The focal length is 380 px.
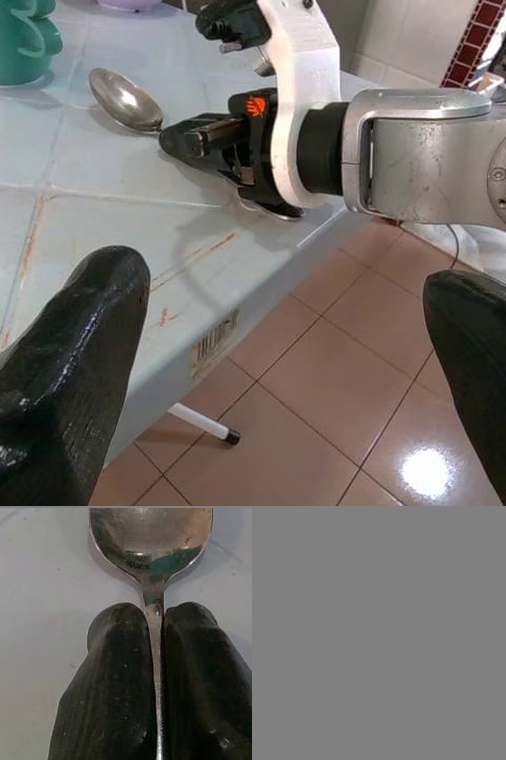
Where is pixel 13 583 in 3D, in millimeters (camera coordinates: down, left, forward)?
(-16, 36, 121)

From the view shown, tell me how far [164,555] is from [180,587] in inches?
0.44

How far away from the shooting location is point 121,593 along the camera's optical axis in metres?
0.12

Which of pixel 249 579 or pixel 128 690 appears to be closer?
pixel 128 690

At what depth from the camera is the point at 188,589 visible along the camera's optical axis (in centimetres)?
11.8

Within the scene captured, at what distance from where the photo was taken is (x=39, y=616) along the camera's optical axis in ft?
0.37

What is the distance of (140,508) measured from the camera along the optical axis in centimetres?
11.9

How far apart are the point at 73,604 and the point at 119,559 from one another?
0.073 feet

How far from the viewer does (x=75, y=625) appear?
11.0 cm

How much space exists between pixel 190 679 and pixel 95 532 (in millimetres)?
72

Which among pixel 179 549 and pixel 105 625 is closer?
pixel 105 625

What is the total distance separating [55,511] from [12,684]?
71 mm

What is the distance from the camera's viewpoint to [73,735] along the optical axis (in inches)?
2.49

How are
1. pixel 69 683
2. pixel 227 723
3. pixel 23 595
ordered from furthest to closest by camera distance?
pixel 23 595
pixel 69 683
pixel 227 723

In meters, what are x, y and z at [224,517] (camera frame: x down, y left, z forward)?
(-0.041, -0.034, 0.132)

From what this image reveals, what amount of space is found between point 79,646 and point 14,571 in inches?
1.47

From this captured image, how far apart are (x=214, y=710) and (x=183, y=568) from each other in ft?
0.22

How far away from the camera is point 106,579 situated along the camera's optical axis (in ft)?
0.39

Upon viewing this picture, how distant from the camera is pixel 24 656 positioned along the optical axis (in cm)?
10.6

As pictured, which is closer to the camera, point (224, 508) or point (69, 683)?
point (69, 683)

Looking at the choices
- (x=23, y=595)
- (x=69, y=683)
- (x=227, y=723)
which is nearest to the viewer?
(x=227, y=723)

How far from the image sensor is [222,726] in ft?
0.21

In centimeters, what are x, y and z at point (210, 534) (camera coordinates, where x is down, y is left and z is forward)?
(-3.3, -2.7, 12.3)
